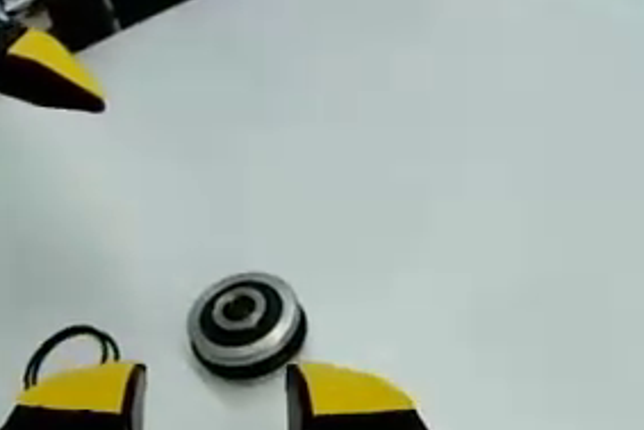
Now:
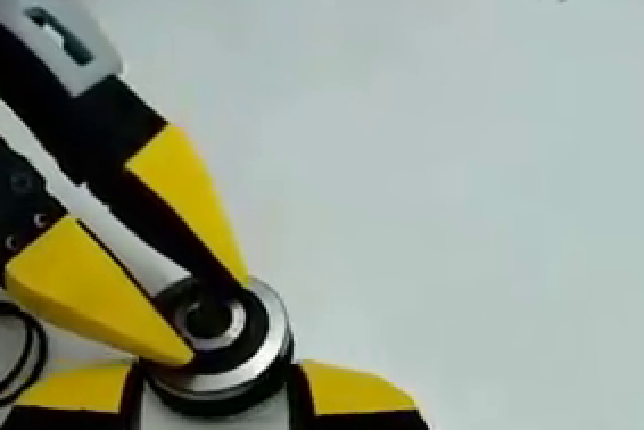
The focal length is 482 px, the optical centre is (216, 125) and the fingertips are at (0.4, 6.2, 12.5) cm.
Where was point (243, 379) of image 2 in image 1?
[269, 350]
